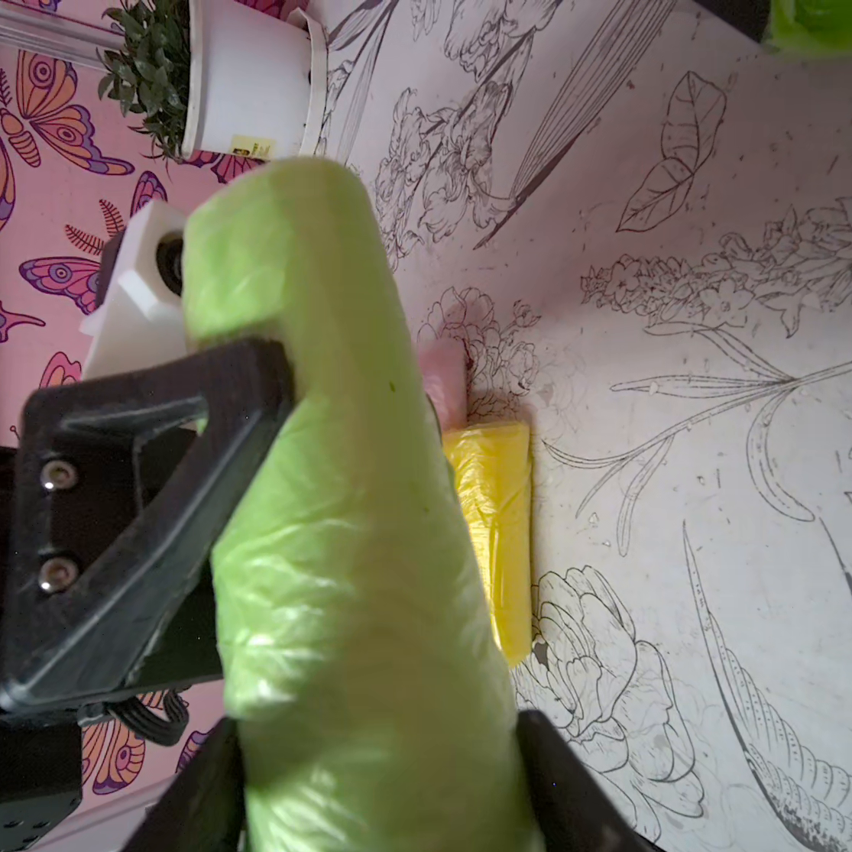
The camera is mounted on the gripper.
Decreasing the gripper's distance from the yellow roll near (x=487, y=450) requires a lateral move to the right.
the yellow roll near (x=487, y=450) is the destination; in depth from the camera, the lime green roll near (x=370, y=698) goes farther
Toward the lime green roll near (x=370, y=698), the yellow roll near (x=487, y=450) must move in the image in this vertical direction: down.
